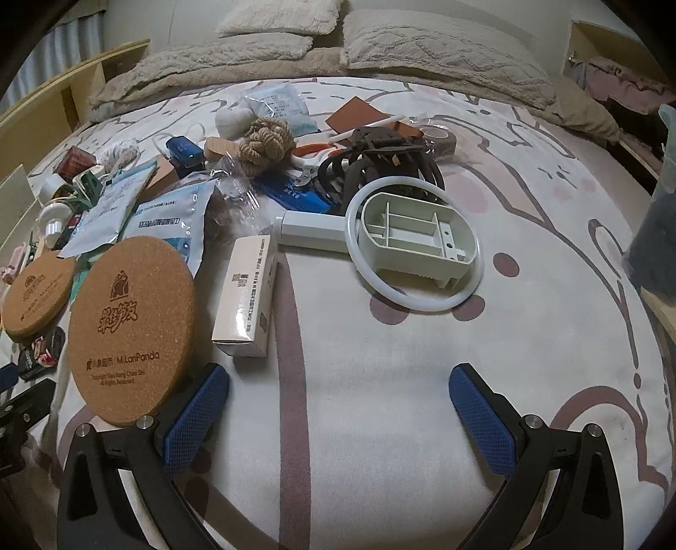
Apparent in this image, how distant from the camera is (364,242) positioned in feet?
0.396

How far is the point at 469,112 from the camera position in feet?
1.150

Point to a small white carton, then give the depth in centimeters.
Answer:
(247, 296), 10.0 centimeters

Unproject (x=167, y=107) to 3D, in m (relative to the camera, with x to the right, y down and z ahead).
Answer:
(-0.428, -0.455, 0.418)

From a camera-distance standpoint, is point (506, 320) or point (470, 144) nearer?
point (506, 320)

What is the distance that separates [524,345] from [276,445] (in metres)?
0.124

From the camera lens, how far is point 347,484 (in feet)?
0.246

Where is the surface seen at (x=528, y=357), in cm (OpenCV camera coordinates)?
(9.4, 3.3, 10.3)

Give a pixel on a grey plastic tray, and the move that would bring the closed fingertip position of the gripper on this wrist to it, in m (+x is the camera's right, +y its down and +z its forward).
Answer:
(416, 247), offset (0.036, -0.058, -0.007)

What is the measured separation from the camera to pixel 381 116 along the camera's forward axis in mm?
201

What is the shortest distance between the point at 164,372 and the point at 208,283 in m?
0.056

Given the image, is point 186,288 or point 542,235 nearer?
point 186,288

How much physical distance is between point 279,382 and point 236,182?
4.91 inches

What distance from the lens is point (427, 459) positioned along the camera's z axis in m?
0.080

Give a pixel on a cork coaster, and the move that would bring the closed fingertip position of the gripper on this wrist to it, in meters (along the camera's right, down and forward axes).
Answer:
(131, 325), offset (-0.096, -0.021, -0.039)

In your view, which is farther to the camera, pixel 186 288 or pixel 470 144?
pixel 470 144

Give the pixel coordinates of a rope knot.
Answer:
(264, 144)

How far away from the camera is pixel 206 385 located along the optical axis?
8.4 centimetres

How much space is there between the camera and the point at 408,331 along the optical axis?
11.3 centimetres

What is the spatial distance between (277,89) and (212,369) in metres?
0.317

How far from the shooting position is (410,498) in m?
0.071
